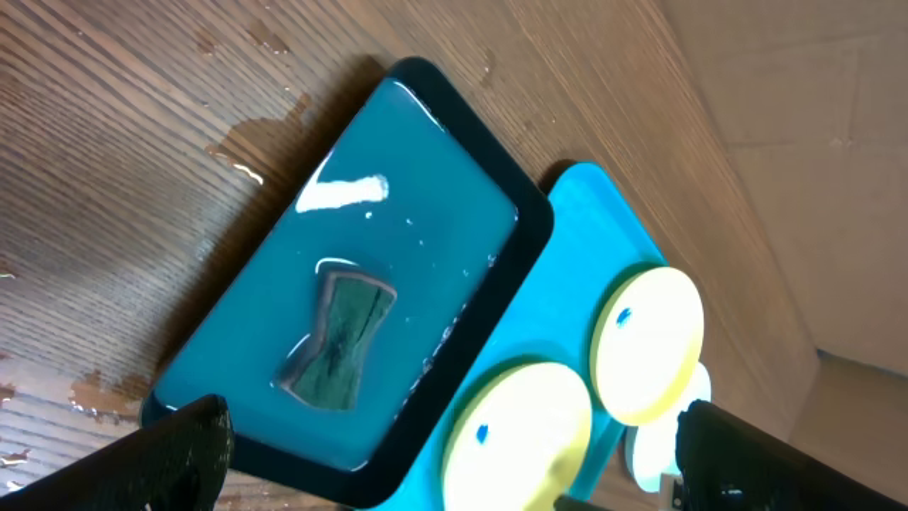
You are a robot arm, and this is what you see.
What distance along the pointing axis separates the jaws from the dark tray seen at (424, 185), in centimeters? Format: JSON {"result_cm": 26.4}
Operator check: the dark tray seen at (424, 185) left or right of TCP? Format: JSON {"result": "left"}
